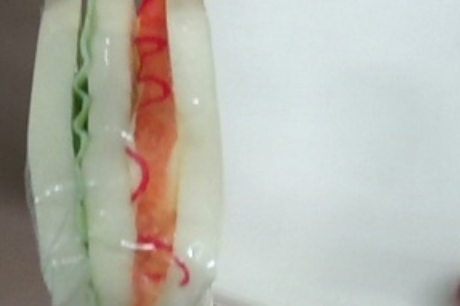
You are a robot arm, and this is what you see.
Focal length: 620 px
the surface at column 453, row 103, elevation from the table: 0.0 cm.
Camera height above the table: 38.7 cm.
